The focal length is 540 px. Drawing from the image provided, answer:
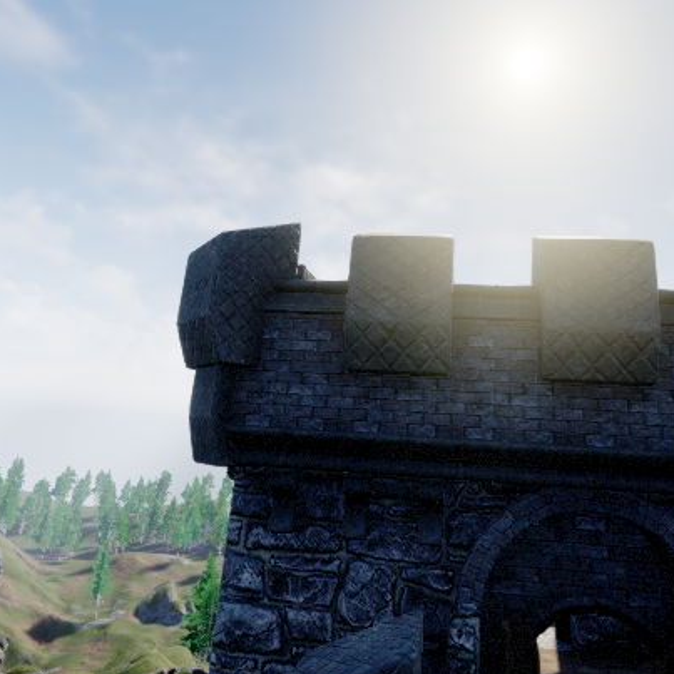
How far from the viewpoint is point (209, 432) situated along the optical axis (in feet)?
24.8

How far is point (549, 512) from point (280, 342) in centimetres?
425

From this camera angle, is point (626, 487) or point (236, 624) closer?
point (626, 487)

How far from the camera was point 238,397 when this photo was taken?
302 inches

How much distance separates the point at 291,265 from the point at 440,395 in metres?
2.96

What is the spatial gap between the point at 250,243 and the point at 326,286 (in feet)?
4.16

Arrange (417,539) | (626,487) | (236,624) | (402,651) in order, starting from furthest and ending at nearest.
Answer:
1. (236,624)
2. (417,539)
3. (626,487)
4. (402,651)

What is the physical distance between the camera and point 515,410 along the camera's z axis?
6823mm

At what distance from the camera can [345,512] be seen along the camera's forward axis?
742 cm

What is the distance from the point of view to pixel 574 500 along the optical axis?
6842 mm

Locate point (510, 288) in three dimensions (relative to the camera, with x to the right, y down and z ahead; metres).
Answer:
(2.42, -0.67, 7.15)

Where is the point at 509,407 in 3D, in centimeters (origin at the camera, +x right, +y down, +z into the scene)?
(226, 91, 685)

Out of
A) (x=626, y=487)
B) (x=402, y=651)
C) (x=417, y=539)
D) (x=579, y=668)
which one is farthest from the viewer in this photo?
(x=579, y=668)

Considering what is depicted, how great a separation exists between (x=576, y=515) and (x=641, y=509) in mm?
1272

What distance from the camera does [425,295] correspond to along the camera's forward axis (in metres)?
6.83

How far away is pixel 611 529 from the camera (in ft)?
25.1

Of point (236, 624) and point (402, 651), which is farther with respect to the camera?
point (236, 624)

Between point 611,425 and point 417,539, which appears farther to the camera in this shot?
point 417,539

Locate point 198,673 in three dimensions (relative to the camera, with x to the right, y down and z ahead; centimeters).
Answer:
(-777, 1933, 3388)

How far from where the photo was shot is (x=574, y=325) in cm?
636

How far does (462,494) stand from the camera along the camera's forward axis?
7.23m

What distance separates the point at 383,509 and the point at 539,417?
243cm

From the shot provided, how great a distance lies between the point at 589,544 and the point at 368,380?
406 cm
